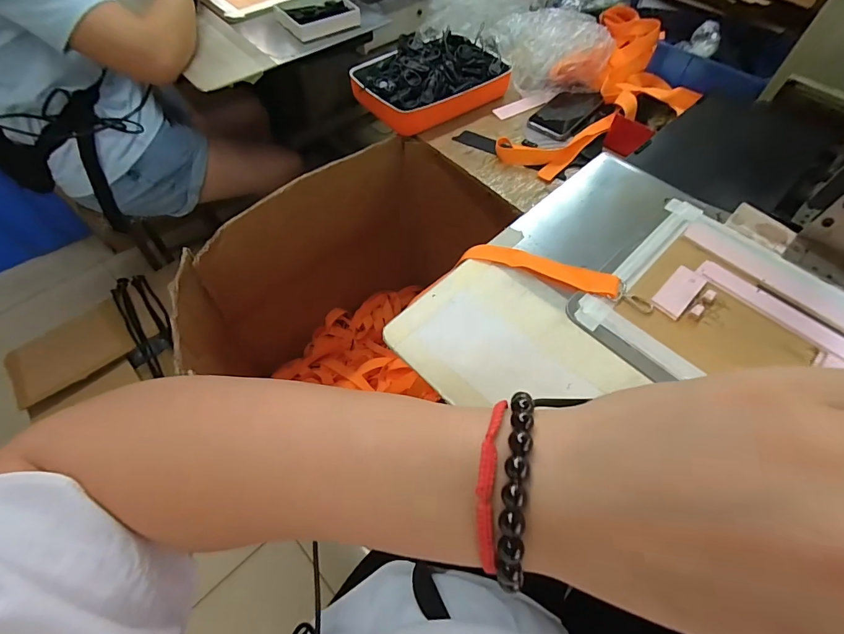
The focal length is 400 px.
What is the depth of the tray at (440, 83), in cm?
75.6
